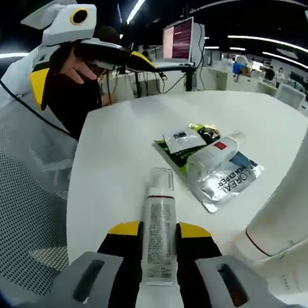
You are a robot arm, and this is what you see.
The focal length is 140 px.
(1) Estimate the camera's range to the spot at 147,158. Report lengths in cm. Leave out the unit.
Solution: 21.9
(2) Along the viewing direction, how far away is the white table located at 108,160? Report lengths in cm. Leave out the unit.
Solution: 22.3
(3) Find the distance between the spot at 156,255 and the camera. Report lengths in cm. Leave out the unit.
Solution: 7.9
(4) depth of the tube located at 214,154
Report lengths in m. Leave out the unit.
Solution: 0.157
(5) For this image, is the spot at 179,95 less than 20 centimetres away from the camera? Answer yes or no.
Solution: no
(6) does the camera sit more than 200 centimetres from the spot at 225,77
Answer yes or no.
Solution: yes
